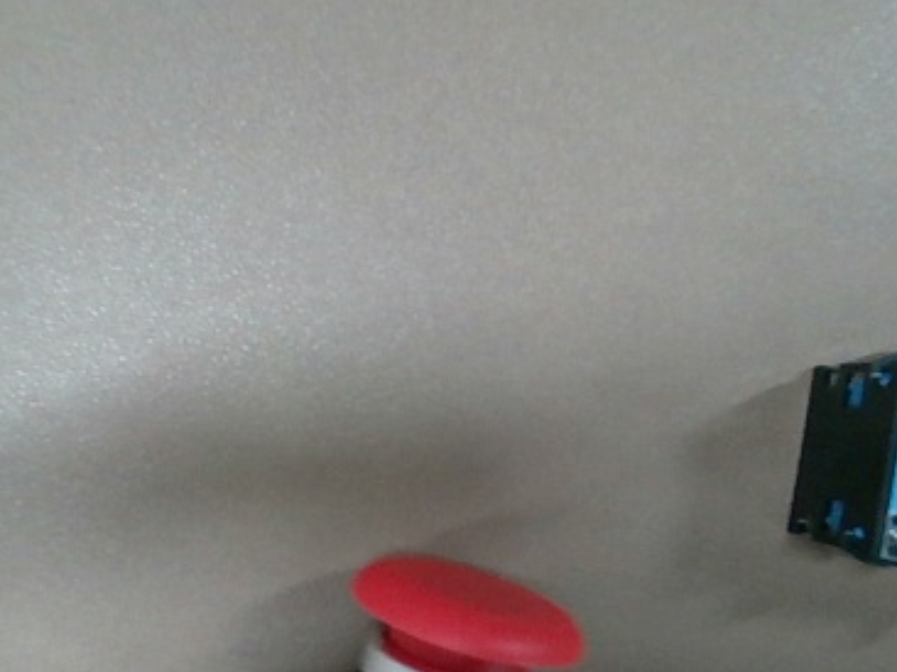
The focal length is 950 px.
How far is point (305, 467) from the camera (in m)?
0.174
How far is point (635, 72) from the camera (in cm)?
17.4
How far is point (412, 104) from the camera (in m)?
0.172
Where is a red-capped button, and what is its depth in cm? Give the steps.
Location: (466, 626)
Edge pixels: (353, 584), (572, 664)
Span in pixels = √((572 - 353)² + (664 - 584)²) = 233 px
Real span ≈ 3.7 cm
Distance from the camera = focal length × real span / span in pixels = 950 × 3.7 / 233 = 15.1 cm
